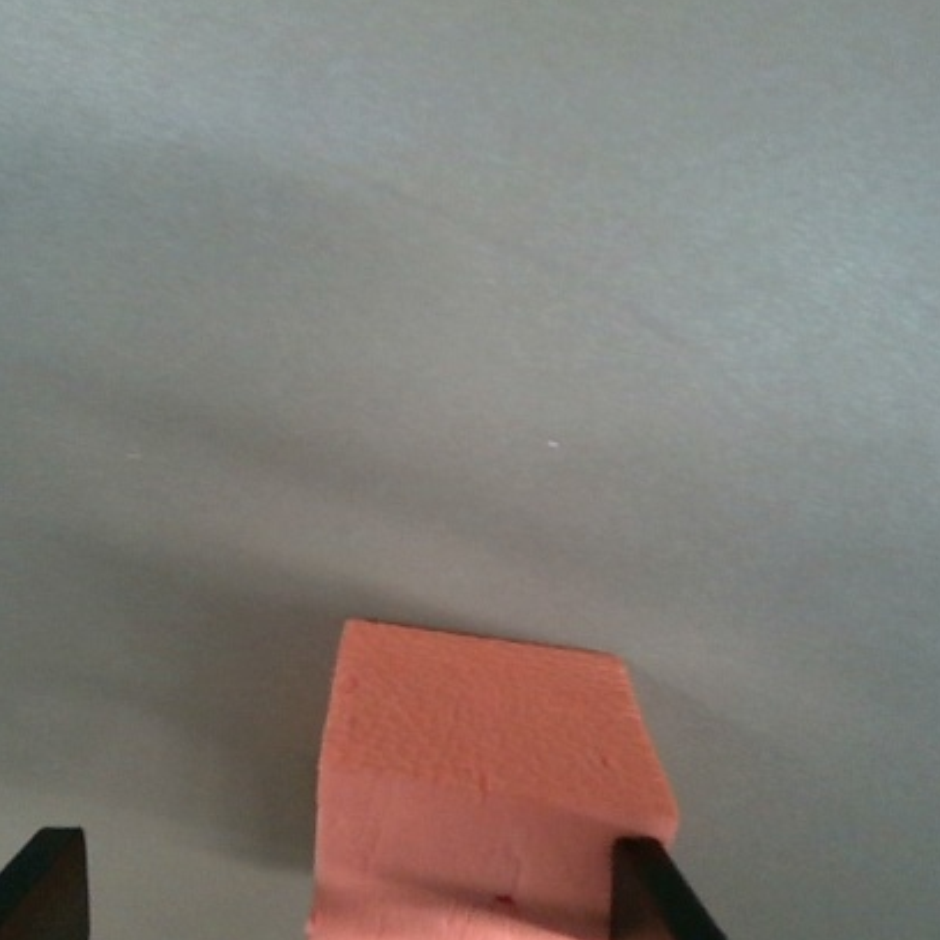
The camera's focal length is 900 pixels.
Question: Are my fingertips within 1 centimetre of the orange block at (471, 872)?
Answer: No.

